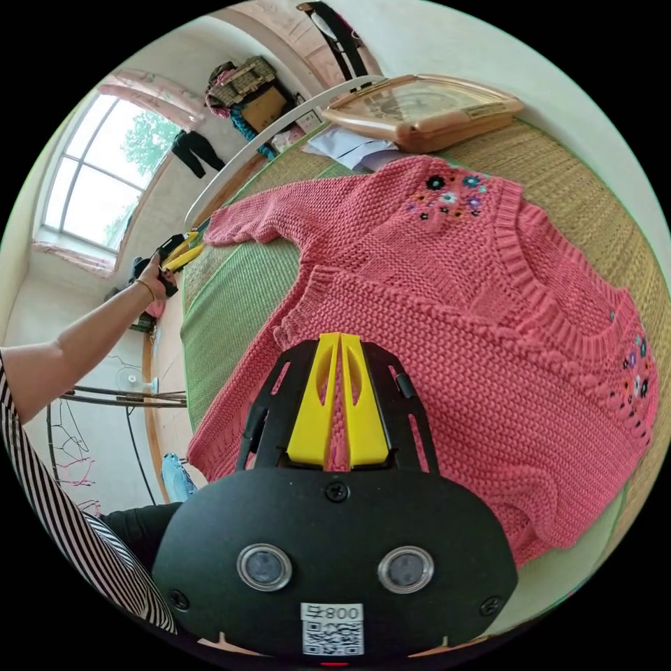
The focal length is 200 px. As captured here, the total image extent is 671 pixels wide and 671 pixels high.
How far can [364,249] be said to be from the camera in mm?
225

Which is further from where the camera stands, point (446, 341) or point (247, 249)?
point (247, 249)

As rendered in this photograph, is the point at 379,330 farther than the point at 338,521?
Yes

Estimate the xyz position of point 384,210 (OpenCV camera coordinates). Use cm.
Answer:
(6.0, -17.2, 22.0)

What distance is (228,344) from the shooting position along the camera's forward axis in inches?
13.17

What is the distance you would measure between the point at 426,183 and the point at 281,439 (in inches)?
11.83

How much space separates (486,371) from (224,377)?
388 millimetres

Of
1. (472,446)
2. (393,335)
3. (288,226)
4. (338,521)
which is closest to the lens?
(338,521)

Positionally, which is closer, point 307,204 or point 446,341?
point 446,341

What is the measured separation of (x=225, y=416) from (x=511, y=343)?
0.380 m

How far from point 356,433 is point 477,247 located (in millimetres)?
214

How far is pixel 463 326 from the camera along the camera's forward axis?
0.491ft

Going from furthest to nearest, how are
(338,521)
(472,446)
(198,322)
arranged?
(198,322), (472,446), (338,521)

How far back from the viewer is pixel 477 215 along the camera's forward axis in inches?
6.48

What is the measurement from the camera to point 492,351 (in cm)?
13.6

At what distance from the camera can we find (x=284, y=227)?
0.909ft

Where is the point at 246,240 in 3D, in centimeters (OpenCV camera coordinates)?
(-20.0, -22.2, 36.7)

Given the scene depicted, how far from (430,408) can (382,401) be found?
0.101 m

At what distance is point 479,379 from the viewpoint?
138mm

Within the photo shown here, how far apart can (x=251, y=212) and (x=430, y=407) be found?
510mm

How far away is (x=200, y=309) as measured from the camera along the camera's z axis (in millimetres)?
410

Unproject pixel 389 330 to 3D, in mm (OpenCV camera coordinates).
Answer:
(49, -12, 188)

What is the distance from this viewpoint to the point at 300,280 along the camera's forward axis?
0.246 meters
